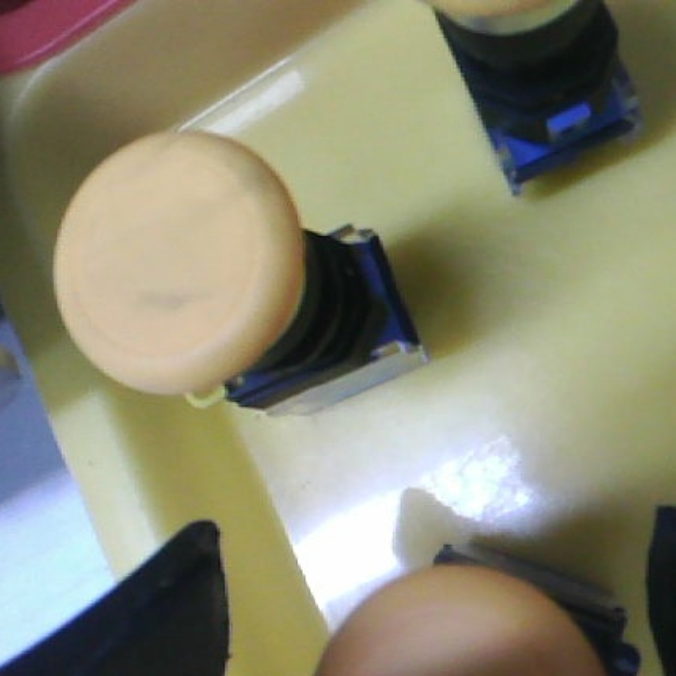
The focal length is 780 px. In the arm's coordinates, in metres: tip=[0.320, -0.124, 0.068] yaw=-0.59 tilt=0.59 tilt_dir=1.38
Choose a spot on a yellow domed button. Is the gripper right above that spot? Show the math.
Yellow domed button: at (179, 246)
Going straight down, the gripper lands at: (450, 575)
Error right in the picture ≈ -0.032 m
Error up in the picture ≈ 0.047 m
Picture right, in the arm's axes = (cos(yaw), sin(yaw)) = (cos(-0.59), sin(-0.59)) = (0.831, -0.556)
Picture up, in the arm's axes = (-sin(yaw), cos(yaw)) = (0.556, 0.831)
Move = error right * picture right + error up * picture up = -0.032 * (0.831, -0.556) + 0.047 * (0.556, 0.831) = (0.000, 0.057) m
New position = tip + move = (0.320, -0.124) + (0.000, 0.057) = (0.320, -0.067) m
Length of the move = sqrt(0.000^2 + 0.057^2) = 0.057 m
Lined up (within 0.02 m)? 0.057 >= 0.02, so no
